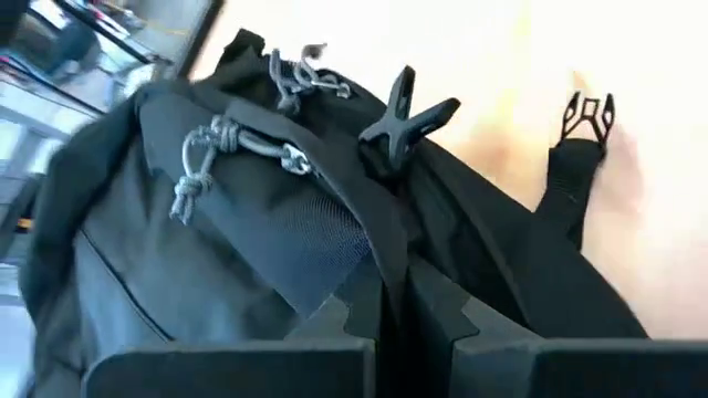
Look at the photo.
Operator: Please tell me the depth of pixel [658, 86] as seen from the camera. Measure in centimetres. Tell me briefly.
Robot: Depth: 20.3 cm.
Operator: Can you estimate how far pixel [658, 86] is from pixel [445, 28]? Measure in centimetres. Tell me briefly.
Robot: Close to 16.1 cm.
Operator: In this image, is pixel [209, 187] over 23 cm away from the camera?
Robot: No
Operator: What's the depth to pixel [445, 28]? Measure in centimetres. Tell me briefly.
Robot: It's 30.1 cm away.
